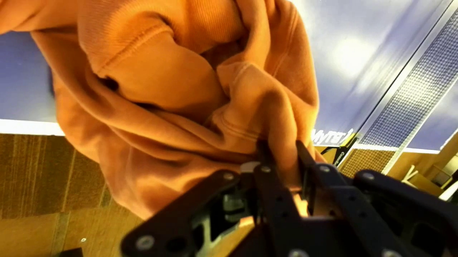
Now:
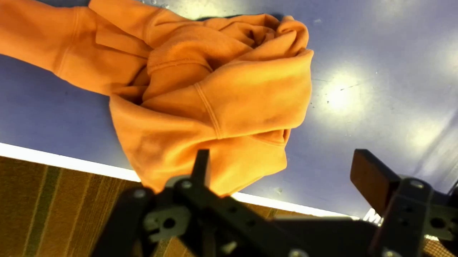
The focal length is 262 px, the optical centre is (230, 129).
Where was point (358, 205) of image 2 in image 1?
hidden
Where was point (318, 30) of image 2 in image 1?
out of view
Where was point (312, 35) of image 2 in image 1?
out of view
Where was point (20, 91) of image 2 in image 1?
out of view
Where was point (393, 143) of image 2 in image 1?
[335, 64]
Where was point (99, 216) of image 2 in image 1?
[24, 172]
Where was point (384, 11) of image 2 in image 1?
out of view
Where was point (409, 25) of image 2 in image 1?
out of view
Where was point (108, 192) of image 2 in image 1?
[28, 145]
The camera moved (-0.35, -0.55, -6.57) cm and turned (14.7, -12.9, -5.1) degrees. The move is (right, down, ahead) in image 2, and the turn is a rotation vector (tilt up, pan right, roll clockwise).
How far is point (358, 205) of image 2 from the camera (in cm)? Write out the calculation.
In image 1: hidden, so can't triangulate
Estimated depth ≈ 68.0 cm
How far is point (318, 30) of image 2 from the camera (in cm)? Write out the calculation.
In image 1: out of view, so can't triangulate
Estimated depth ≈ 44.2 cm
